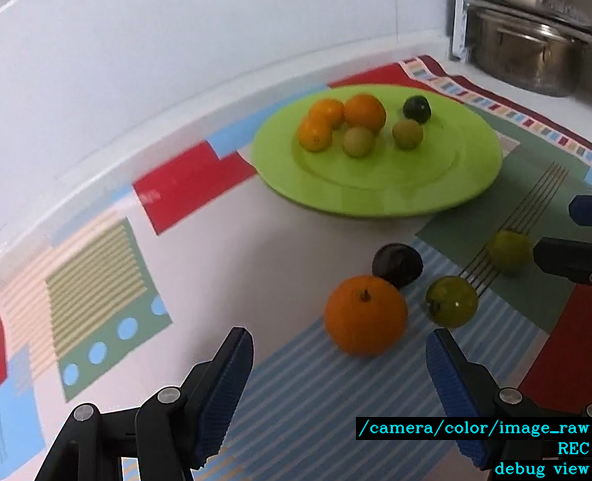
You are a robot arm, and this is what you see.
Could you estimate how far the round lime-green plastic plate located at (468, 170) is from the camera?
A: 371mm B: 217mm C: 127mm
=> B
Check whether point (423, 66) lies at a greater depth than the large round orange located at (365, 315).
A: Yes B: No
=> A
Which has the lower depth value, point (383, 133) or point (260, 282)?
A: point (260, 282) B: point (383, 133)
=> A
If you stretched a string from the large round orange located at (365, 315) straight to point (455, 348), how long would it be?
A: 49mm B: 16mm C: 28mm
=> A
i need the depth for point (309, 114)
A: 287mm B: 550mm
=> A
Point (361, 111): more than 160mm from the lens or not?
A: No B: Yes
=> B
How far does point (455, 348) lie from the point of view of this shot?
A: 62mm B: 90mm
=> B
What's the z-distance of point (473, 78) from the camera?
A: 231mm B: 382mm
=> B
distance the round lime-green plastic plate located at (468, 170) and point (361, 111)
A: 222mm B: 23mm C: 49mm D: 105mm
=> D
